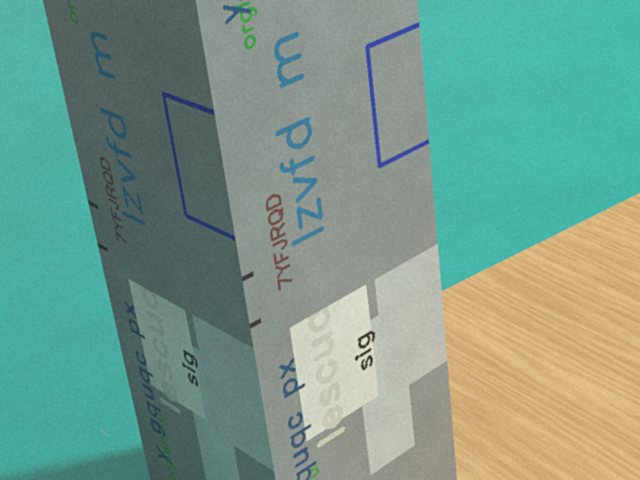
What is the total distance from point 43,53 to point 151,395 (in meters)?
0.503

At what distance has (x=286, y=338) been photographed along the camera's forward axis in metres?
0.349

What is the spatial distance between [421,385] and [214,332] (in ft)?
0.241

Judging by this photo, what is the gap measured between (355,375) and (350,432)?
0.060 ft

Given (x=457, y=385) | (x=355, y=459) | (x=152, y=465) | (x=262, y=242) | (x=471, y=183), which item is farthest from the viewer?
(x=471, y=183)

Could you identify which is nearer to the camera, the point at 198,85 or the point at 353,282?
the point at 198,85

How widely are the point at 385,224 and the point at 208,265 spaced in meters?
0.053

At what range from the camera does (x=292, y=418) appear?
36.0 cm

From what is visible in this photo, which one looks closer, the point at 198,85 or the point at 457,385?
the point at 198,85

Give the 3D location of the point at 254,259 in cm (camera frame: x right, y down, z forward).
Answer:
(-1.7, 0.5, 33.3)

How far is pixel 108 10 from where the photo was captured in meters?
0.329

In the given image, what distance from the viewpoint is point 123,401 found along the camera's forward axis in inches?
19.41

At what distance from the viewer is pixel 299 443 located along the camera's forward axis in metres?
0.365

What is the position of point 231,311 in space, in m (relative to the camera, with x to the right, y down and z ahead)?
(-0.023, 0.019, 0.343)

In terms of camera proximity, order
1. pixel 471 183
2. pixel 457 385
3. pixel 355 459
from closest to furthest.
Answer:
1. pixel 355 459
2. pixel 457 385
3. pixel 471 183

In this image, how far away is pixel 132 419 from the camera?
482mm

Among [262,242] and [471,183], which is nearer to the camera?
[262,242]

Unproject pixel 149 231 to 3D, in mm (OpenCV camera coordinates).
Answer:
(-47, -2, 360)

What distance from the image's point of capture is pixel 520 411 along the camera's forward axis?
45.8 cm

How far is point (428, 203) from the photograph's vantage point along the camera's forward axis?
372 mm

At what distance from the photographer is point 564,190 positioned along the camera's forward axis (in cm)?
60.2

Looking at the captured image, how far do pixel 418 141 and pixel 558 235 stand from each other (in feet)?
0.719
